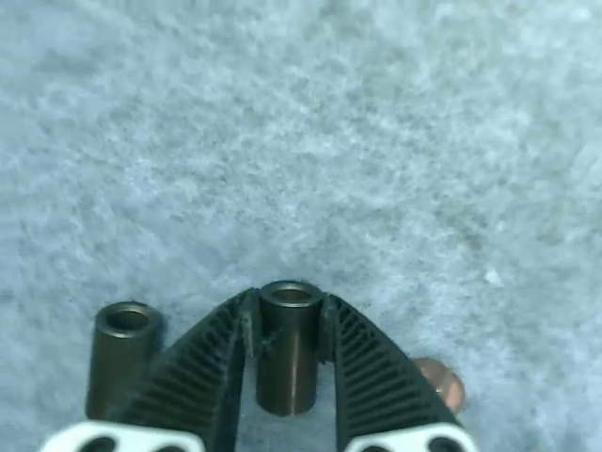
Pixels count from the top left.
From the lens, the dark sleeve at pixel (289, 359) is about 113 millimetres away.
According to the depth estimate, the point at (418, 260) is 119 millimetres from the camera.
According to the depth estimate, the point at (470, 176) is 110 millimetres from the camera.
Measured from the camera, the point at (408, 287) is 122 millimetres away.
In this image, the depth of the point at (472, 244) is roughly 116 millimetres.
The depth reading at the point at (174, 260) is 123 millimetres.
